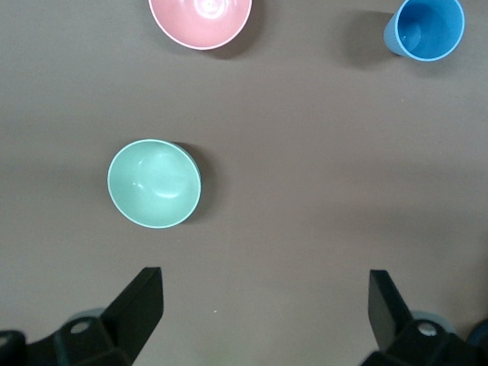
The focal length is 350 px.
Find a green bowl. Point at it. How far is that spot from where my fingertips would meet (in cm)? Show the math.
Where the fingertips would meet: at (269, 277), depth: about 16.4 cm
Green bowl: at (154, 175), depth: about 55.5 cm
Ahead = object depth - fingertip depth = 55.5 - 16.4 = 39.1 cm
Right of the fingertips: about -20.8 cm
Down from the fingertips: about -1.8 cm
Straight-line distance = sqrt(ahead^2 + right^2 + down^2) = sqrt(39.1^2 + (-20.8)^2 + (-1.8)^2) = 44.3 cm
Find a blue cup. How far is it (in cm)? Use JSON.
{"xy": [423, 32], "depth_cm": 50.3}
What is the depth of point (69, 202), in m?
0.572
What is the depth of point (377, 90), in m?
0.533
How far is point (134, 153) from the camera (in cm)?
52.5
